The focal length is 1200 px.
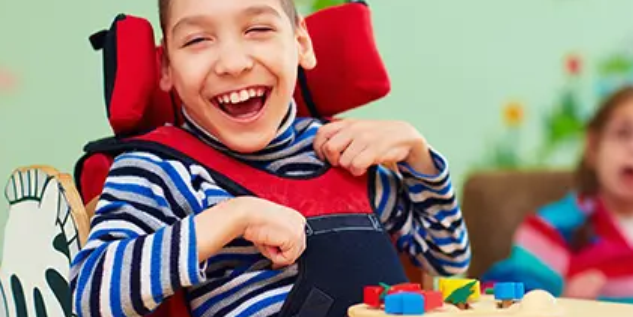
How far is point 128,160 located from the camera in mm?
1202

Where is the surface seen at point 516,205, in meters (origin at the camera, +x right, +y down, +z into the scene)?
(0.43, 0.10, 2.55)

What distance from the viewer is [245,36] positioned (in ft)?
4.09

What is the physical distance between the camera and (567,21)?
3.07m

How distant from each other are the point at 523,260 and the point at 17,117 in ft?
3.42

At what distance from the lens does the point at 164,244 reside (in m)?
1.08

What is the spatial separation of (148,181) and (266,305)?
0.17 metres

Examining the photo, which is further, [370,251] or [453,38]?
[453,38]

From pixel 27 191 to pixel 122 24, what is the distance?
20cm

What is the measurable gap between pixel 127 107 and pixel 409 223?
0.35 metres

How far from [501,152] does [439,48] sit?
12.9 inches

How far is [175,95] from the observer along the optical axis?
1.36 metres

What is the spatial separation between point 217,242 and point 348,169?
25cm

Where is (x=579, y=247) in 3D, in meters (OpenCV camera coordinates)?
(0.55, 0.19, 2.51)

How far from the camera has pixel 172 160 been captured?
121 cm

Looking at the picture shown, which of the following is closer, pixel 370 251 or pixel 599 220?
pixel 370 251

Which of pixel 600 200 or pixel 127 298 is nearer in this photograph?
pixel 127 298

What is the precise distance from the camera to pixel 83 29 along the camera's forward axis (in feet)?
7.70

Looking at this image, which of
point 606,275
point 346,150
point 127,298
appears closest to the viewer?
point 127,298

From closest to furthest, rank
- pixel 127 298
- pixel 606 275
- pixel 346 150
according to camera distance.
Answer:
pixel 127 298
pixel 346 150
pixel 606 275

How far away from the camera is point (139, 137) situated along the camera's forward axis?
1.26 metres

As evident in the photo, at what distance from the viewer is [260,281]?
3.85 ft

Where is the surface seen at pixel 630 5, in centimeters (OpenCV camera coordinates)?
(83, -41, 316)
